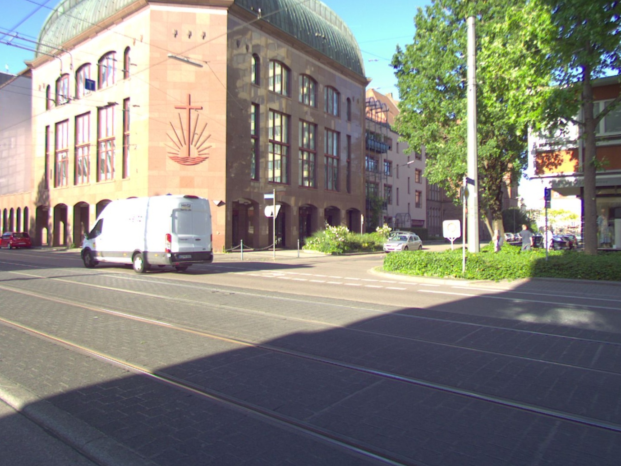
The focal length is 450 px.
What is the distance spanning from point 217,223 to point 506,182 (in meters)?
22.3

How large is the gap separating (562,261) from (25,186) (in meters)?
52.5

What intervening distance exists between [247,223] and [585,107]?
24462 millimetres

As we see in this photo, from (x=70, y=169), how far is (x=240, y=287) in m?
30.0

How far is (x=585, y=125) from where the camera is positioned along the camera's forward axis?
2036 cm

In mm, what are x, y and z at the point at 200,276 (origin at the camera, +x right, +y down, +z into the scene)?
(-3708, 1429, 15233)

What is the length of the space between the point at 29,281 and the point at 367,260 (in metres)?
18.1

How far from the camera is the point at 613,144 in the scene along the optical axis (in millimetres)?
19651

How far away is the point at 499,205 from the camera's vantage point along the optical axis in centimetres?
2859

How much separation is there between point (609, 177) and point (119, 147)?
29.0 m

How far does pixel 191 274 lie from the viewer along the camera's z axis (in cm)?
1596

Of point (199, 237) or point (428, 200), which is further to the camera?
point (428, 200)

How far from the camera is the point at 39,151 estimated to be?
130 feet

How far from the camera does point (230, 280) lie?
559 inches

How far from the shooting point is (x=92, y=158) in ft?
110

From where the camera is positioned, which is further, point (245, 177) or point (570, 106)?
point (245, 177)

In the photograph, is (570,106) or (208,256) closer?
(208,256)

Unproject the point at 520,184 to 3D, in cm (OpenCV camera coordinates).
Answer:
(1399, -316, 3012)

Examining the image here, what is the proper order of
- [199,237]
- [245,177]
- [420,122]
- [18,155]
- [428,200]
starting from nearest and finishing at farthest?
1. [199,237]
2. [420,122]
3. [245,177]
4. [18,155]
5. [428,200]

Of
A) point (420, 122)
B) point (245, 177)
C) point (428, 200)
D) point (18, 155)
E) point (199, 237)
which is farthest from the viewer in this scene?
point (428, 200)

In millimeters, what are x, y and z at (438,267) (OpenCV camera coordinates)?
(4330, 1129, 15321)

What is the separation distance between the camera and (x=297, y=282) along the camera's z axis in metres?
13.9

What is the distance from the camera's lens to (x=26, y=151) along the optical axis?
48803 millimetres
